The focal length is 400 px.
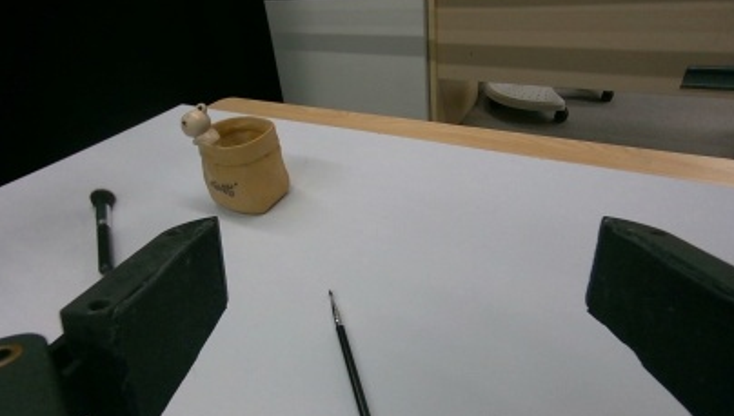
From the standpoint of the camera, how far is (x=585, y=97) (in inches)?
78.75

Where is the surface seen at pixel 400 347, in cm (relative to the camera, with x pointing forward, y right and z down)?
(25.3, 2.2, 9.0)

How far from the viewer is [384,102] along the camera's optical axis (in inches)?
65.49

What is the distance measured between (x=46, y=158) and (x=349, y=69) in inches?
42.59

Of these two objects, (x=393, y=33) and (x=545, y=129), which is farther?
(x=545, y=129)

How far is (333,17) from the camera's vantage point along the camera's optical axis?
1536 mm

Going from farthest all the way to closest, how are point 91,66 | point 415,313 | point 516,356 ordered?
point 91,66 → point 415,313 → point 516,356

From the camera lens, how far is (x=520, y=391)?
221mm

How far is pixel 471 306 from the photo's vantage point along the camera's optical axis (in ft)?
0.897

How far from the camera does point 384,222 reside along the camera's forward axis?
0.362 metres

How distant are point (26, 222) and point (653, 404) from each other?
57.9 cm

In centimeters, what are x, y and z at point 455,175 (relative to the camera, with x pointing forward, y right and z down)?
(41.4, 9.3, -3.4)

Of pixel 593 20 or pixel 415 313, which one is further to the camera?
pixel 593 20

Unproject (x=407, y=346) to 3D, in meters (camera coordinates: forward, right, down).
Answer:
(0.253, 0.026, 0.089)

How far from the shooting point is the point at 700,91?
45.41 inches

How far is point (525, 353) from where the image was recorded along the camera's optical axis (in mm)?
240

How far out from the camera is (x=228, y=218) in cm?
39.4

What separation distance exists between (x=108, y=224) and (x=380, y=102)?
138.9cm

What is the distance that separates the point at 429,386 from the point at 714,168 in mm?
399

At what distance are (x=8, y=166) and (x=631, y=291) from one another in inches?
47.74

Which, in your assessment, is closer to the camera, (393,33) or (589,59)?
(589,59)

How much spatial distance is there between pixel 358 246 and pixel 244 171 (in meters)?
0.128

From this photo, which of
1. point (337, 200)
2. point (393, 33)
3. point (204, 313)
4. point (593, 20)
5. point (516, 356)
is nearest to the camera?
point (204, 313)
